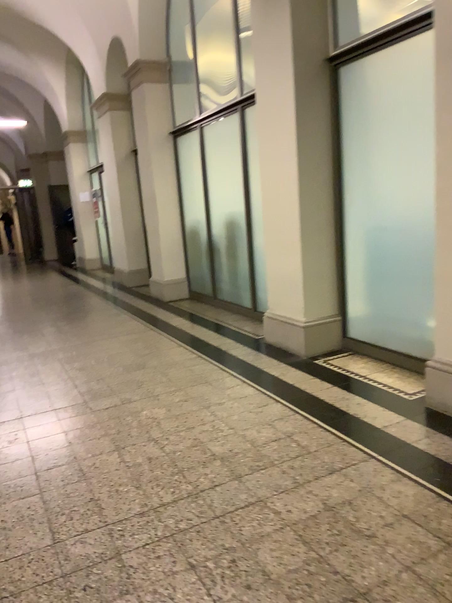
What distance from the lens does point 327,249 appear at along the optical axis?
3945 millimetres

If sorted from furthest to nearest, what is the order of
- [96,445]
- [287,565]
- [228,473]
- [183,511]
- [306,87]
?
[306,87], [96,445], [228,473], [183,511], [287,565]

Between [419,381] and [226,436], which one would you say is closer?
[226,436]

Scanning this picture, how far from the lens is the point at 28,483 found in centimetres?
233

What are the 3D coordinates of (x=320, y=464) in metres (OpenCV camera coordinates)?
(0.44, 0.78, 2.31)

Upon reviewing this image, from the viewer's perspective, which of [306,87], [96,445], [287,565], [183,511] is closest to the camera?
[287,565]

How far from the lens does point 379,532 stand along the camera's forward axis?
1809 mm

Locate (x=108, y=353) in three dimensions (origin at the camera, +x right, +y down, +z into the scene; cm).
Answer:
(-102, 51, 436)

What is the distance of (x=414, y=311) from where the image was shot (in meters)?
3.25

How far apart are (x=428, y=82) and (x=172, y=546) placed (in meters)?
2.82

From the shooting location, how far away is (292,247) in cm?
389

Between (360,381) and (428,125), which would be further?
(360,381)

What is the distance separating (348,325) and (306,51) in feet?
6.91

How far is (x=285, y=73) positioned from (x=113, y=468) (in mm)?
2873

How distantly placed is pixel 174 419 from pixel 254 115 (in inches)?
96.1

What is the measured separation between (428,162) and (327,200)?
3.33ft

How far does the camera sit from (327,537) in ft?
5.92

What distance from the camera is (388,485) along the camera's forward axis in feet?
6.90

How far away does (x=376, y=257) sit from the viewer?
3.57 meters

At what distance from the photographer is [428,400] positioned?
278 centimetres

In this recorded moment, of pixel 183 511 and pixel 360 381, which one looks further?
pixel 360 381

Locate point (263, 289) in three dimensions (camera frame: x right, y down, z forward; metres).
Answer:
(0.36, -0.05, 4.63)

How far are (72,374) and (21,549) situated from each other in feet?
6.69
